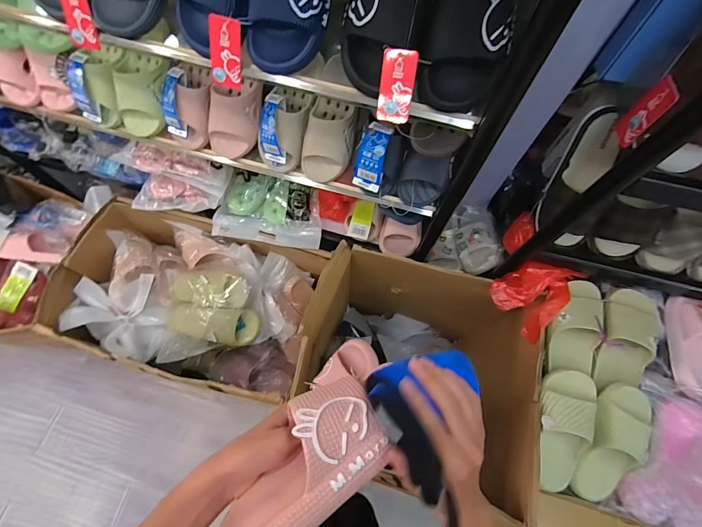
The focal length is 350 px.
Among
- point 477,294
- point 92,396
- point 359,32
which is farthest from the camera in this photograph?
point 92,396

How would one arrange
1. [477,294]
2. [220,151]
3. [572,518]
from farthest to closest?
1. [572,518]
2. [477,294]
3. [220,151]

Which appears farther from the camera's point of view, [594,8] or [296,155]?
[296,155]

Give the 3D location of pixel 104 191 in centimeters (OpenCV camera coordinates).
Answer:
(-78.9, -23.0, 113.5)

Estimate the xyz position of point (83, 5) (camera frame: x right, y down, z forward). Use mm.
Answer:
(-409, -395, 542)

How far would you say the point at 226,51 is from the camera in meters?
0.529

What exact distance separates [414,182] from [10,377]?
1.923m

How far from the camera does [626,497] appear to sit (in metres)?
0.683

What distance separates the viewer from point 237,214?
1.007 metres

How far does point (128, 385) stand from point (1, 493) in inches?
22.09

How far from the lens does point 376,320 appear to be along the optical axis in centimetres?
141.1

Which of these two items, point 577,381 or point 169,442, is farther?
point 169,442

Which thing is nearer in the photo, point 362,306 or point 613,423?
point 613,423

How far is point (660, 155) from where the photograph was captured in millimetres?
438

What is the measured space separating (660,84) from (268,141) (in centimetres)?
63.8

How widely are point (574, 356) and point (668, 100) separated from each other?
0.495 metres

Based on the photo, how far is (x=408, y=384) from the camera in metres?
0.324

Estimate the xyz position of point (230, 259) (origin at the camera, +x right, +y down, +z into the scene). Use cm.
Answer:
(-36.4, -1.1, 106.8)

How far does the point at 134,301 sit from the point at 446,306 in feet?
2.994

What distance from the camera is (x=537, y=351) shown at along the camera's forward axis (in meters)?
0.760

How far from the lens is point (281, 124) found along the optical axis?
0.709 metres

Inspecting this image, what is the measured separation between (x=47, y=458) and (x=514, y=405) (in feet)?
5.804

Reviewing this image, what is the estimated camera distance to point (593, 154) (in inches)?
25.80
